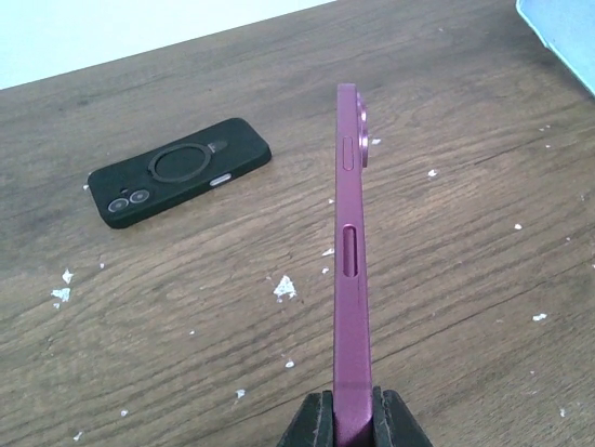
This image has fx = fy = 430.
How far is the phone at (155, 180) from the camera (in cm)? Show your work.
True size ≈ 14.9 cm
Endpoints: (96, 204), (261, 138)
Apparent size = sqrt((261 - 96)^2 + (204 - 138)^2) = 178 px
Distance = focal length * true size / apparent size = 430 * 14.9 / 178 = 36.0 cm
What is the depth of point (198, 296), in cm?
29.5
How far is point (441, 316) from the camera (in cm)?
27.2
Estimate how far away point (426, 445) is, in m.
0.068
